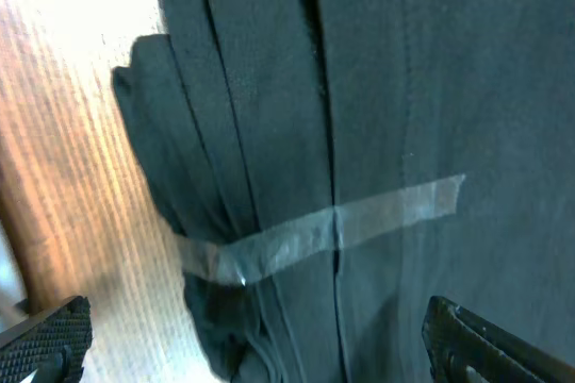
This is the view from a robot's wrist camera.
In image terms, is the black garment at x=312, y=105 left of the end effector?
No
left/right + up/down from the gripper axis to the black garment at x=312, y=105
The gripper should go 2.2 centimetres to the right and 4.2 centimetres up.
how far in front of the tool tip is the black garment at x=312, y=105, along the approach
Estimated 7.1 centimetres.
